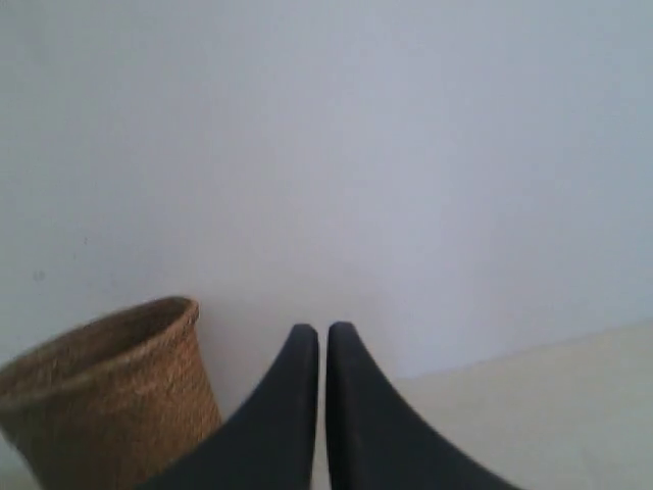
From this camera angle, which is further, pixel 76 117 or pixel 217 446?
pixel 76 117

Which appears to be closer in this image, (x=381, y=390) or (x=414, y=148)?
(x=381, y=390)

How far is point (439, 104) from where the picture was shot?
1.861ft

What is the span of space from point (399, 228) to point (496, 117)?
16.7 cm

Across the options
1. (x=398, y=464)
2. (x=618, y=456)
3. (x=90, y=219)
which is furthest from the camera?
(x=90, y=219)

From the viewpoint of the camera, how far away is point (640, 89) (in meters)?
0.561

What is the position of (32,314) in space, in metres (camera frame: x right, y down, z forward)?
(-0.380, 0.120, 0.660)

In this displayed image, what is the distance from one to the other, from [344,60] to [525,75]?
0.657 feet

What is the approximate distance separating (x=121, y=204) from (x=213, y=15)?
0.802 feet

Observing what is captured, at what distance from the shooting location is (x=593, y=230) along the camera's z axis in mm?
611

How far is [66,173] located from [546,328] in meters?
0.623

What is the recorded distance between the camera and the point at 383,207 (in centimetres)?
60.6

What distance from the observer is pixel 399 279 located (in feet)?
2.085

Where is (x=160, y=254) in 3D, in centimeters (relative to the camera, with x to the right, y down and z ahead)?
(-20.4, 4.0, 62.8)

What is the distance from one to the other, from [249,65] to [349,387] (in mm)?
518

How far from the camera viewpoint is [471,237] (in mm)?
615

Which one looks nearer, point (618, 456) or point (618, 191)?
point (618, 456)

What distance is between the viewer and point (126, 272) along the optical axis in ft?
2.090

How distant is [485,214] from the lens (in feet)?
1.988

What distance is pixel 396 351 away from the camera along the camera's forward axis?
0.670 meters

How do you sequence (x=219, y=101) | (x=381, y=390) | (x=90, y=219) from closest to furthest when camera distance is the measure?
(x=381, y=390) < (x=219, y=101) < (x=90, y=219)

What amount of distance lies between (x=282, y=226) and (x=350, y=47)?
8.68 inches

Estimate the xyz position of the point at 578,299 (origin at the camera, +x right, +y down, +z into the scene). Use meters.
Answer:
(0.321, 0.098, 0.642)
